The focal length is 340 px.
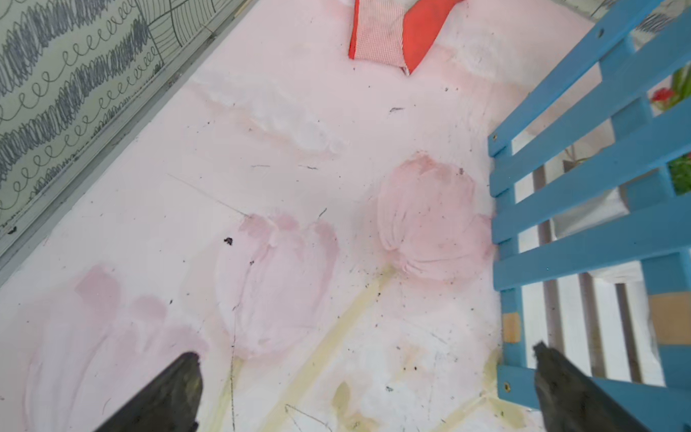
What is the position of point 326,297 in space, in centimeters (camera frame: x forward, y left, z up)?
(26.4, 1.3, -5.5)

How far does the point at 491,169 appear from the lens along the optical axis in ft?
1.019

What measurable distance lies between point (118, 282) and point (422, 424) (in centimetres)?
22.9

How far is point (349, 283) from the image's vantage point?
0.269 m

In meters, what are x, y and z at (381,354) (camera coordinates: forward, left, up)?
(0.258, -0.027, -0.092)

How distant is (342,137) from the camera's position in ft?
0.994

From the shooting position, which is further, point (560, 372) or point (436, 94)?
point (436, 94)

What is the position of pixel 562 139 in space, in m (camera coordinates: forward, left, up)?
(0.216, -0.146, 0.049)

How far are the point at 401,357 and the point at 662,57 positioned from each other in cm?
22.9

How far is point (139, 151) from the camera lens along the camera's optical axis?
0.916ft

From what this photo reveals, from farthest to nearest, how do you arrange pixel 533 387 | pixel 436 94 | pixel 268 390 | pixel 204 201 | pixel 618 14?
pixel 436 94
pixel 204 201
pixel 268 390
pixel 533 387
pixel 618 14

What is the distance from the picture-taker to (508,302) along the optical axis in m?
0.266

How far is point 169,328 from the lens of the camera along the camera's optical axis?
249mm

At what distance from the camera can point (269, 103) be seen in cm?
30.5

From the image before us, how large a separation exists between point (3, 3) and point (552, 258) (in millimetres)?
366

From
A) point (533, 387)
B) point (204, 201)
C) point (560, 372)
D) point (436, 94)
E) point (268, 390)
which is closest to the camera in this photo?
point (560, 372)

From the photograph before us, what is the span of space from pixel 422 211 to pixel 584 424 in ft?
0.718

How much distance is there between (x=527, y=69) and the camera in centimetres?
35.4

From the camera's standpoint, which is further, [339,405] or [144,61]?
[144,61]

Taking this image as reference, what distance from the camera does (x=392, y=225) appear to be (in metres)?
0.285

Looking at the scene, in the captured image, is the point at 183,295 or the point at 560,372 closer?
the point at 560,372

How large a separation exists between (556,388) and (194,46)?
41.1cm

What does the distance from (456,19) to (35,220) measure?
1.449 ft
